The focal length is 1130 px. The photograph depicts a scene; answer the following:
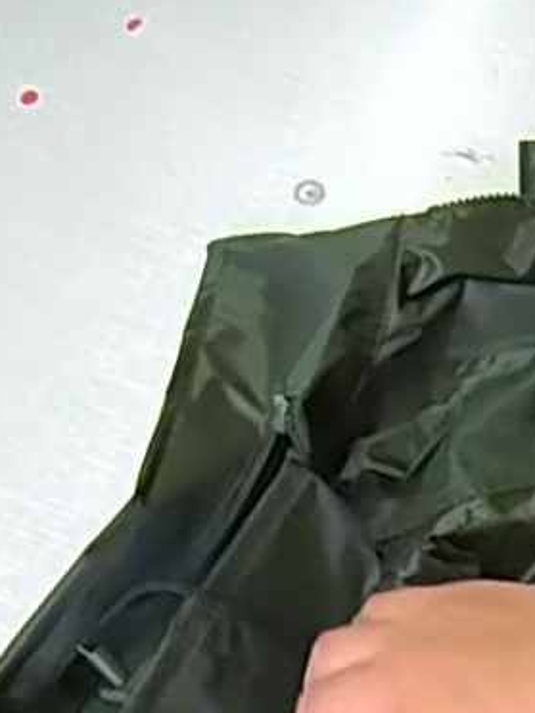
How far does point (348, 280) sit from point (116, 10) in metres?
0.230

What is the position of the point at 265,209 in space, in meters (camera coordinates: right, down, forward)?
(-0.001, -0.067, 0.516)

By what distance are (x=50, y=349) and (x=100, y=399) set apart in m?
0.035

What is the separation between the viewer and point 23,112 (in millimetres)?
560

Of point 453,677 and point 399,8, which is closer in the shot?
point 453,677

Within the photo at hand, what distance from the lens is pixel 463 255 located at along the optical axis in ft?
1.504

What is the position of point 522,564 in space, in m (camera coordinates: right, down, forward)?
(0.095, 0.077, 0.421)

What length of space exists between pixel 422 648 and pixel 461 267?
18.2cm

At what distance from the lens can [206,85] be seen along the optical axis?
556 mm

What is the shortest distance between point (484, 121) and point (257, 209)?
11.4 cm

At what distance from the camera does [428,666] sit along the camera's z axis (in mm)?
317

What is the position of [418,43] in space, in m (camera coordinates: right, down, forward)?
(0.075, -0.155, 0.548)

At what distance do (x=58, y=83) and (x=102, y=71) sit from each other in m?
0.023

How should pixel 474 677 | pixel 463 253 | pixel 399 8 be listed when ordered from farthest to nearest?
pixel 399 8
pixel 463 253
pixel 474 677

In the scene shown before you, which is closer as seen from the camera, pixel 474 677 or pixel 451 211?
pixel 474 677

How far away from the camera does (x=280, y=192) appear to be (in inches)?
20.48

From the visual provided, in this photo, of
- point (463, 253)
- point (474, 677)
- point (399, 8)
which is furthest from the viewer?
point (399, 8)

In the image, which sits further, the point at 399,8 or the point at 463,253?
the point at 399,8

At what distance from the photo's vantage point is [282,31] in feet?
1.856

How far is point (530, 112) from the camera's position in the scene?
1.700 ft

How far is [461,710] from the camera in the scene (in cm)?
30.4

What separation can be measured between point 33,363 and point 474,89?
241 mm

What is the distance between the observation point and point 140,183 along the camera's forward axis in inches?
21.02
